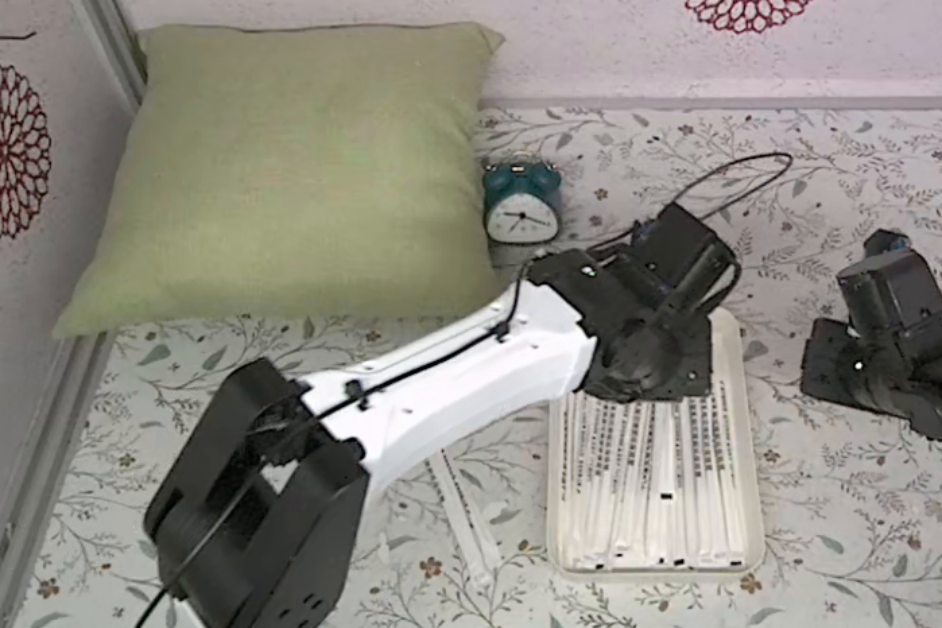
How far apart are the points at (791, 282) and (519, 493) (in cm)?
37.0
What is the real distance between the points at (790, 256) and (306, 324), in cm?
52.1
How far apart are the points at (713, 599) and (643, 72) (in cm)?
64.1
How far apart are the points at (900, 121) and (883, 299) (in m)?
0.582
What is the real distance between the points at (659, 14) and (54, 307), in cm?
72.0
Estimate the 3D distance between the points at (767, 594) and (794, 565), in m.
0.036
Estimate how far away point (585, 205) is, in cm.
115.1
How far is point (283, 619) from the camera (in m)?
0.494
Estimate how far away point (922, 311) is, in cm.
69.4
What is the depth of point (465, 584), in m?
0.872
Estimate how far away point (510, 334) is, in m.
0.580
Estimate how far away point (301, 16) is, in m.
1.185
